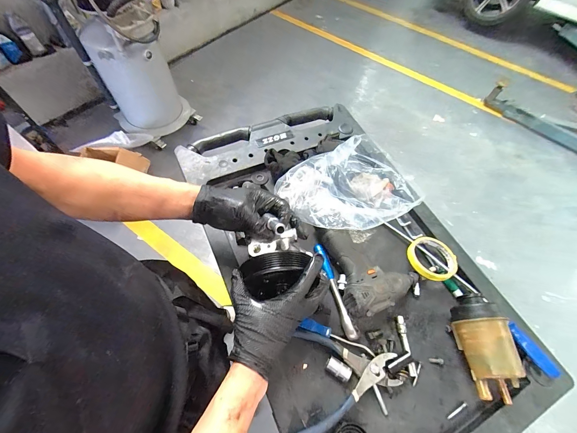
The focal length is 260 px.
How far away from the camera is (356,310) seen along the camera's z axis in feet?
1.434

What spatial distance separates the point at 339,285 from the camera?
491 mm

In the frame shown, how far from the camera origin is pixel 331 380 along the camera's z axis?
423mm

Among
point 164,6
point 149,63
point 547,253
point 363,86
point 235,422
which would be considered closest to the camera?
point 235,422

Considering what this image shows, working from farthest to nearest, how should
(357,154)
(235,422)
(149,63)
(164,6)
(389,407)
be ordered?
(164,6) → (149,63) → (357,154) → (389,407) → (235,422)

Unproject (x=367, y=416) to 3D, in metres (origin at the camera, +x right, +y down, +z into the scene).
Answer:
(0.122, 0.310, 0.403)

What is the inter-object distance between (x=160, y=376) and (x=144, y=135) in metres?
1.828

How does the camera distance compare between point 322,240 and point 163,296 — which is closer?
point 163,296

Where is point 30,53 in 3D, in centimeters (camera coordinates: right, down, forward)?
(-160.6, -101.5, 162.0)

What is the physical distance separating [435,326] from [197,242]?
1.314m

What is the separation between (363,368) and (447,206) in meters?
1.780

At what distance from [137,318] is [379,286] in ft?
1.193

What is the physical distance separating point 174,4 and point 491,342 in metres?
2.803

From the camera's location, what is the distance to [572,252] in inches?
65.08

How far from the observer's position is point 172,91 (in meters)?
1.653

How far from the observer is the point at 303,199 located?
0.521 m

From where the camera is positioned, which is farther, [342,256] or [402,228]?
[402,228]

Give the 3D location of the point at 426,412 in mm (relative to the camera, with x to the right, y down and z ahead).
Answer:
(218, 310, 412)

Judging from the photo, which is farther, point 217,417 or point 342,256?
point 342,256

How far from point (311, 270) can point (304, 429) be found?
219mm

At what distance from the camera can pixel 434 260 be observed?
533 mm

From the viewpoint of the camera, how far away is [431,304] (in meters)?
0.498

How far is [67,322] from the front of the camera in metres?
0.196
